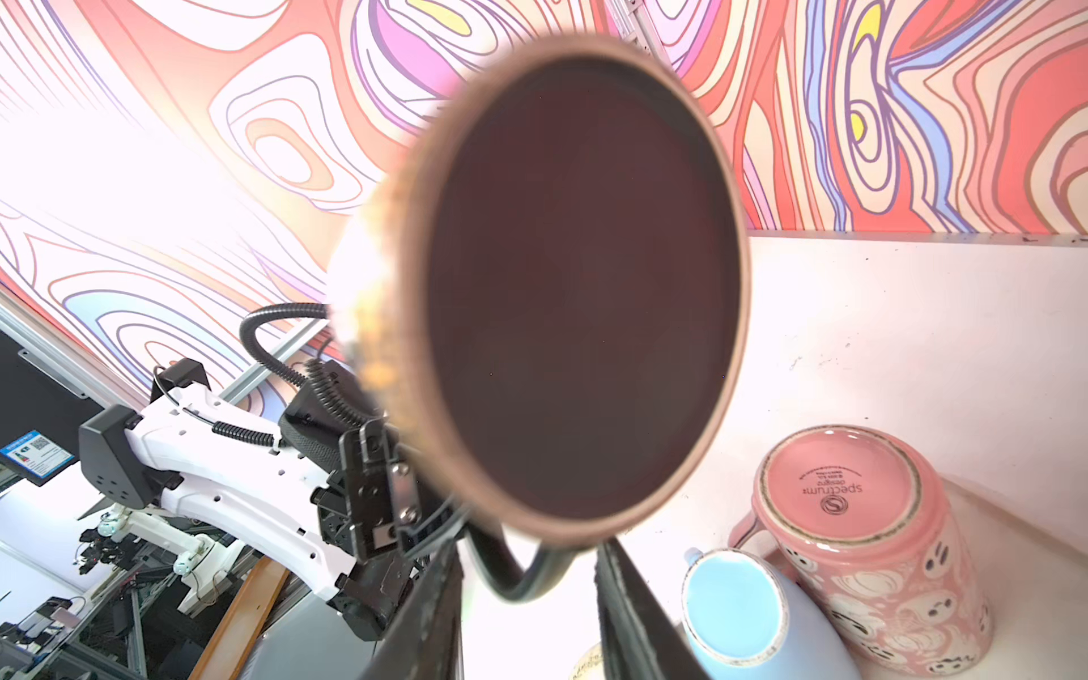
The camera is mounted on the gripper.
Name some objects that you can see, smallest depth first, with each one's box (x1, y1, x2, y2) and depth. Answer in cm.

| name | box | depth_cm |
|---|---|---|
| pink mug | [729, 425, 993, 676] | 19.3 |
| light blue mug | [682, 549, 861, 680] | 20.8 |

